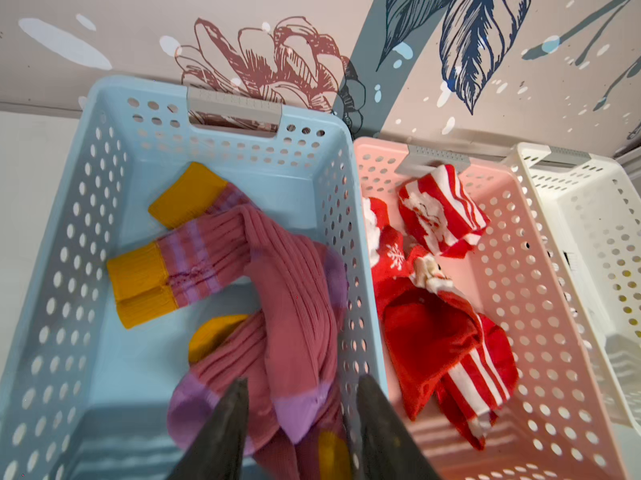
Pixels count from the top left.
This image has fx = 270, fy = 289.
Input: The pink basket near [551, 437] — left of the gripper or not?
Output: no
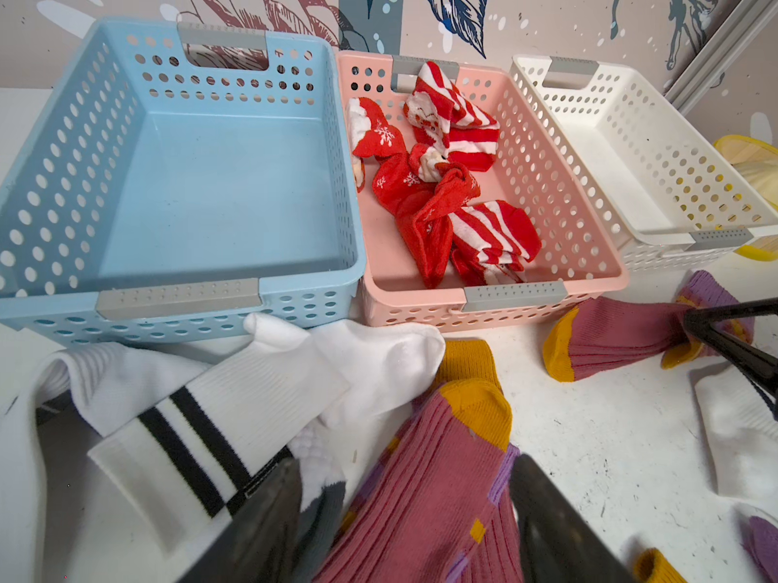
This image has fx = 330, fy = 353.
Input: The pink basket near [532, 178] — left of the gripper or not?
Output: no
